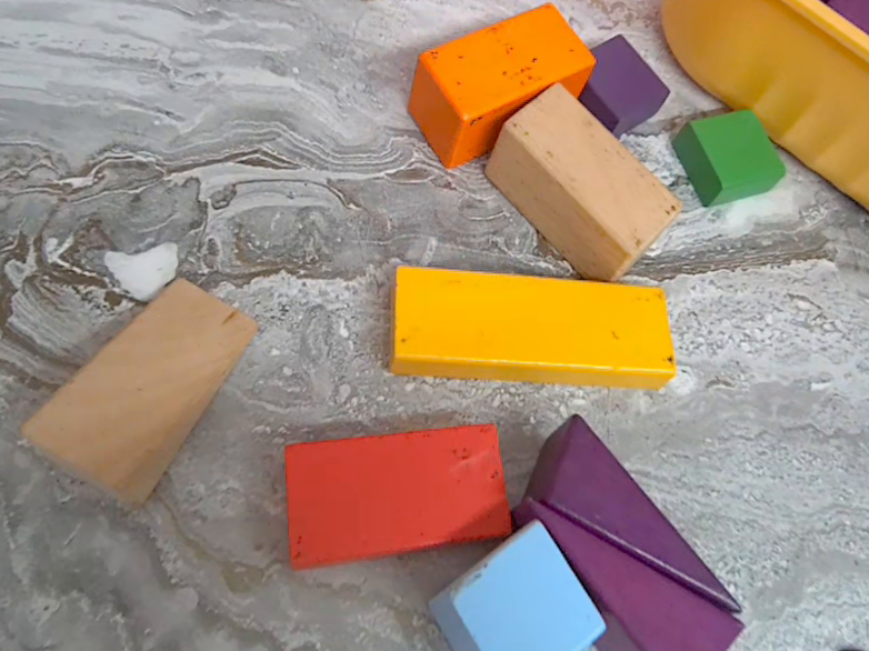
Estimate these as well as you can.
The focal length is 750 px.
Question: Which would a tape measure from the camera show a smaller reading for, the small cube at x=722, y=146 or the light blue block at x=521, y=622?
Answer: the light blue block

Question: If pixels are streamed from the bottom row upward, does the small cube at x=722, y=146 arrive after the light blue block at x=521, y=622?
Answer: yes

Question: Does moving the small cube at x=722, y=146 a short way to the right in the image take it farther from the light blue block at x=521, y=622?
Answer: yes

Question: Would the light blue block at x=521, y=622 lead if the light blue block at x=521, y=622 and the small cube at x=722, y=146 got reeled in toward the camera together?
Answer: yes

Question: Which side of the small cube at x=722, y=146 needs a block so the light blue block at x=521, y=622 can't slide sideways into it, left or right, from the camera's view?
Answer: left

